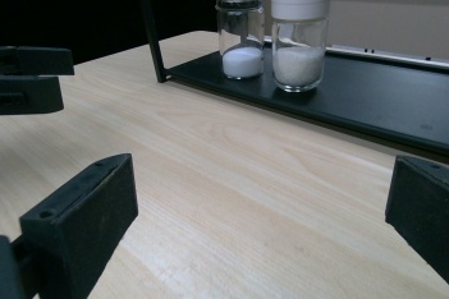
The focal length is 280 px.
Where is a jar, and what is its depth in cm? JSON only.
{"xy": [239, 7], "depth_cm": 32.0}
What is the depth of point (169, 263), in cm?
16.3
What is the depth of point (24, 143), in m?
0.28
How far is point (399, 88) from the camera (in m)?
0.32
